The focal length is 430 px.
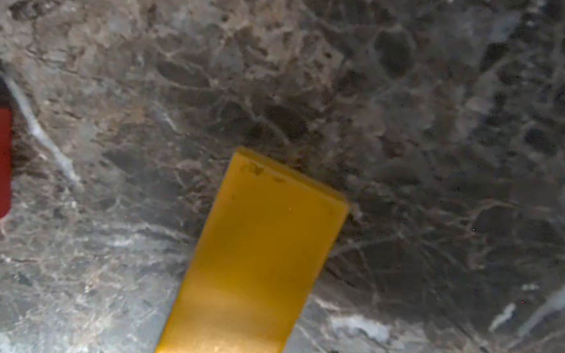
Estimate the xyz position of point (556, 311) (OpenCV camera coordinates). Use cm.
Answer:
(6.8, 3.2, 12.4)

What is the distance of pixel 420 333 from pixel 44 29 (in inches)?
5.02

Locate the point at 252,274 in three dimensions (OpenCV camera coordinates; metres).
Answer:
(-0.008, 0.022, 0.106)

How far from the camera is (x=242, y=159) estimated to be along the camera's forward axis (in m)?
0.102

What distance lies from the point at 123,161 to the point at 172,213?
0.019 m

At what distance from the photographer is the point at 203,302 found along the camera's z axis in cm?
10.7

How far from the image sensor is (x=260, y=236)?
0.344 ft

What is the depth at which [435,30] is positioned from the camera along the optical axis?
0.112 m

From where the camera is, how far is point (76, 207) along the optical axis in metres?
0.118

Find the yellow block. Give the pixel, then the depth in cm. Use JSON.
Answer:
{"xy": [233, 318], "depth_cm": 10.8}

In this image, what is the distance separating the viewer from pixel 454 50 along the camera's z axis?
113mm

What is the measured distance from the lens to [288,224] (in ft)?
0.343

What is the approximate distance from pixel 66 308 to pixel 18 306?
16 millimetres

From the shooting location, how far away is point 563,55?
11.4cm

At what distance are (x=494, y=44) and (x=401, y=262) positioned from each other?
54 millimetres
